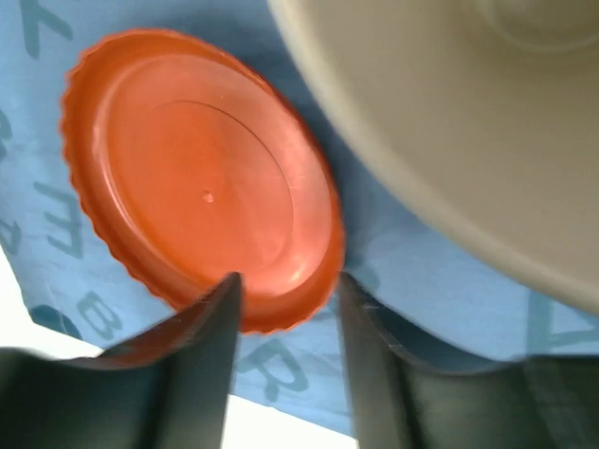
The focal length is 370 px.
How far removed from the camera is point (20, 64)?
0.224 m

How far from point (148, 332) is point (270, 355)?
18.1cm

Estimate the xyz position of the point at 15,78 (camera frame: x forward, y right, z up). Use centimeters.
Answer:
(23.2, -17.9, 9.2)

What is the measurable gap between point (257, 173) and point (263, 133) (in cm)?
2.2

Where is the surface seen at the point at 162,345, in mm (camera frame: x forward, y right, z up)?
(78, -29, -26)

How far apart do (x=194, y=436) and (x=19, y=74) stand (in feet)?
0.834

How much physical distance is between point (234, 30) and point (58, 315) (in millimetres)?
344

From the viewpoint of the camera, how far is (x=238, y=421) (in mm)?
324

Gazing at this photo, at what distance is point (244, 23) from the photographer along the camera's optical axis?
0.158 m

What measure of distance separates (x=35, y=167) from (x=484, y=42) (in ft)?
0.956

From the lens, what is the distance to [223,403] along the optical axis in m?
0.110

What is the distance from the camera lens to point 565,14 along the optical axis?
11.6 cm

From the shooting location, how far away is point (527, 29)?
12.2 centimetres

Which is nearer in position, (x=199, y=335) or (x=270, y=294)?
(x=199, y=335)

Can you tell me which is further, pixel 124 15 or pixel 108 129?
pixel 108 129

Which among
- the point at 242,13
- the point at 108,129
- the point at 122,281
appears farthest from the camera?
the point at 122,281

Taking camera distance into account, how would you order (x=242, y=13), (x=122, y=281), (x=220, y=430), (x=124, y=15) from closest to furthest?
(x=220, y=430) < (x=242, y=13) < (x=124, y=15) < (x=122, y=281)

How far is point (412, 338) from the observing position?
0.084m

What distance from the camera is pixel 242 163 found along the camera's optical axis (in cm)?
18.9

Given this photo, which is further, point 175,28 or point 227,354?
point 175,28

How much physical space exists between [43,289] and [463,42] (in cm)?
39.8

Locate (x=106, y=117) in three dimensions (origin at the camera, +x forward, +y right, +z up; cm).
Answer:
(21.0, -11.0, 6.1)

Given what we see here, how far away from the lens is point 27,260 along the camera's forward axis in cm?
33.9
